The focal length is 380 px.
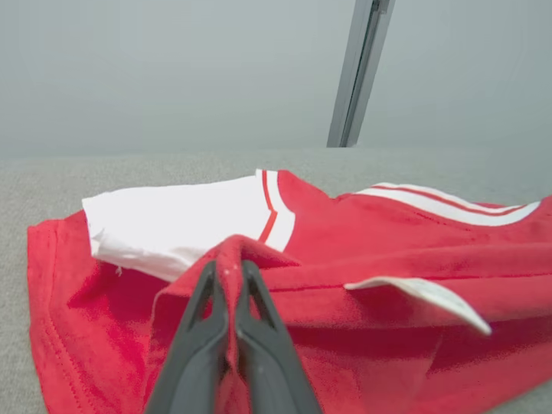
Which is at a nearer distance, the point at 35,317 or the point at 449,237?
the point at 35,317

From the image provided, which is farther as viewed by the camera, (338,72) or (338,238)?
(338,72)

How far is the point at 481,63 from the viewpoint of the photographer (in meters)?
0.75

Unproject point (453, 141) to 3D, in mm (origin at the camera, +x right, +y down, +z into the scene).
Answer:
(369, -133, 828)

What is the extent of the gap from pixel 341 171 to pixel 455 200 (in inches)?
4.88

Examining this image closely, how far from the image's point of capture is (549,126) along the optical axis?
2.797 ft

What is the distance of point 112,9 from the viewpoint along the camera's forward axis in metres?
0.55

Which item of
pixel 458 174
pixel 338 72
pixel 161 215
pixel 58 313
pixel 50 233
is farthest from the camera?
pixel 338 72

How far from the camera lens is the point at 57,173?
33.0cm

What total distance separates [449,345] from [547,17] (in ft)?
2.55

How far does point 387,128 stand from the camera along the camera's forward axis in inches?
30.74

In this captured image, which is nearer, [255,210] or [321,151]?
[255,210]

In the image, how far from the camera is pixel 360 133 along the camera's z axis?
777 millimetres

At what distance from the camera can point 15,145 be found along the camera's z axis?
1.998 ft

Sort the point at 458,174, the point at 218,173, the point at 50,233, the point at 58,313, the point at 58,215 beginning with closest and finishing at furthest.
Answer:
the point at 58,313, the point at 50,233, the point at 58,215, the point at 218,173, the point at 458,174

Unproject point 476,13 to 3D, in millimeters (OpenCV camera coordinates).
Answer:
(341, -329, 692)

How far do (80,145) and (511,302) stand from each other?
0.66 m

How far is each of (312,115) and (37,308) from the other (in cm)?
61.5

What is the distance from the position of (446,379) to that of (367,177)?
0.697 ft

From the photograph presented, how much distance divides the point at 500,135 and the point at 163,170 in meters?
0.77

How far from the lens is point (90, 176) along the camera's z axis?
0.32m

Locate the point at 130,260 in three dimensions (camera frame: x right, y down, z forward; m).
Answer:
(-0.062, 0.023, 0.155)

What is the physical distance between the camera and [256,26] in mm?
616
